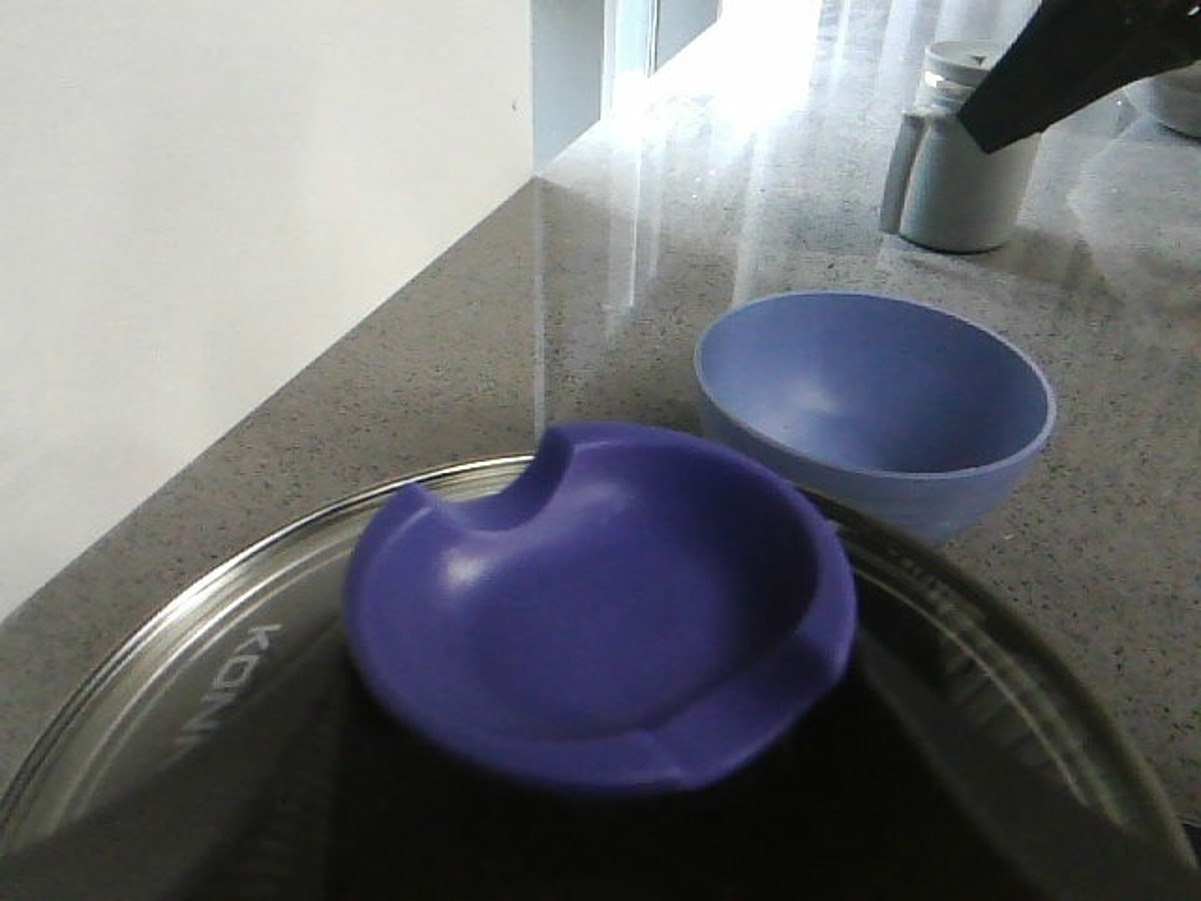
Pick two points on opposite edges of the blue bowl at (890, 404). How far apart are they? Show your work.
True size: about 14.6 cm
Opposite edges: (712, 326), (1027, 466)
Apparent size = sqrt((1027 - 712)^2 + (466 - 326)^2) = 345 px
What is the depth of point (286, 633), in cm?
16.0
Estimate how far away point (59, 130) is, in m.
0.331
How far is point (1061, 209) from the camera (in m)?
0.718
